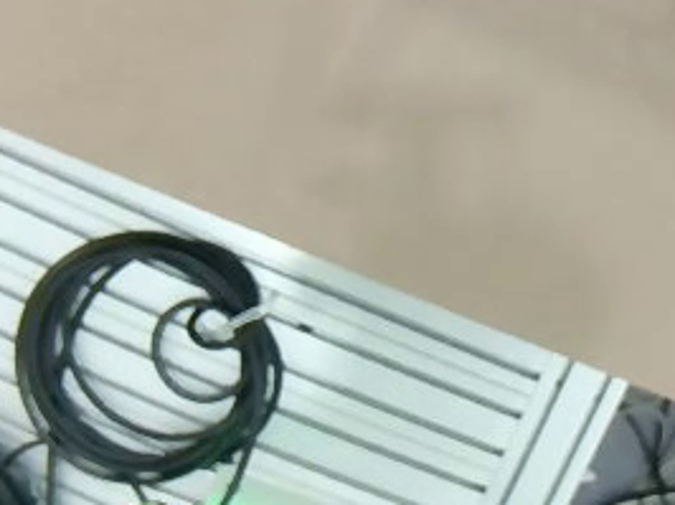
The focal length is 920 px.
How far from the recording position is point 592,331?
1.499 feet

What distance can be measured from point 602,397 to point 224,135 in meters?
0.323

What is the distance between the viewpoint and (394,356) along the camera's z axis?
608mm

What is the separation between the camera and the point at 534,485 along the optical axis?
622 millimetres

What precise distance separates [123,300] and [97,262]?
0.031 metres

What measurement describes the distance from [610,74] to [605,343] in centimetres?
13.7

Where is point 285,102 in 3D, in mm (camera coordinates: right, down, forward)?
(-26, -72, 448)

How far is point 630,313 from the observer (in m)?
0.454

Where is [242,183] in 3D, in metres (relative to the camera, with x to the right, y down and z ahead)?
(-0.047, -0.034, 0.455)

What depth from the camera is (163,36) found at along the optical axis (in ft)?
1.462

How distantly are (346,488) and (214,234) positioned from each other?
19.5cm

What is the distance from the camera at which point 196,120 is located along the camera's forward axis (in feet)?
1.481

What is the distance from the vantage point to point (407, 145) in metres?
0.448

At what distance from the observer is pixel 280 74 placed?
17.54 inches

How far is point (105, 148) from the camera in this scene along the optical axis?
45.6 centimetres

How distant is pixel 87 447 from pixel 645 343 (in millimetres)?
383

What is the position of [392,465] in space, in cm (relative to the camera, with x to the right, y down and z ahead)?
(3.5, 14.6, 62.3)

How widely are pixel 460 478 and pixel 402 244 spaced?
0.237 meters
